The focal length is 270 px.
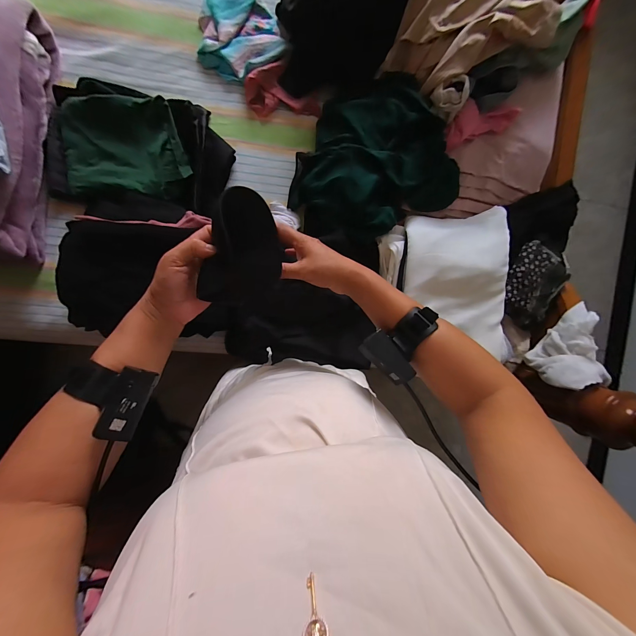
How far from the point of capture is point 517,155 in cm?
64.7

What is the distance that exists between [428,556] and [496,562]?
39mm

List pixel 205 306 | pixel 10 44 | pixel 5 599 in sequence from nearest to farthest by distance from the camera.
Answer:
pixel 5 599, pixel 205 306, pixel 10 44

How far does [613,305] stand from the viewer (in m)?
1.56

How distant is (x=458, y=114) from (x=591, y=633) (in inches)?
31.46

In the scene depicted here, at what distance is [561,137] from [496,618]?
3.478 ft

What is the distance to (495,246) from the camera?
63.2 centimetres

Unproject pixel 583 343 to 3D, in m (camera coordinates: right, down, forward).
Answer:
(0.618, 0.059, 0.638)

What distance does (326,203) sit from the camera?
0.62 meters

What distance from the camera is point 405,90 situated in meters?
0.60

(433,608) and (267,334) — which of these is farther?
(267,334)

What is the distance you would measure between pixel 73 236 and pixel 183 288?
400 millimetres

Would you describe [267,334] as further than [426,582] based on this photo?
Yes

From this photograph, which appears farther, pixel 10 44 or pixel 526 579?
pixel 10 44

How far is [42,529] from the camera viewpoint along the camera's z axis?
8.50 inches

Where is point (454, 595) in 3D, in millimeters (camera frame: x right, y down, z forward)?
(79, 160, 158)

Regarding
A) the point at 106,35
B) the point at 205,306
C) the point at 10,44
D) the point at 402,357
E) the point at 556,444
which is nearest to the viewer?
the point at 556,444

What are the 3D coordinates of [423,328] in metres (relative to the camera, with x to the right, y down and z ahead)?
(0.124, 0.013, 0.324)

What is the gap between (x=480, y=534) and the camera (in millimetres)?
183

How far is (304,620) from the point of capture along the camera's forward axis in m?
0.16

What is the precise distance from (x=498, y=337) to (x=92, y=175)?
0.97 m

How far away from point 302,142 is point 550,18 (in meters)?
0.54

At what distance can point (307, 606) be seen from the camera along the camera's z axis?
0.16 meters
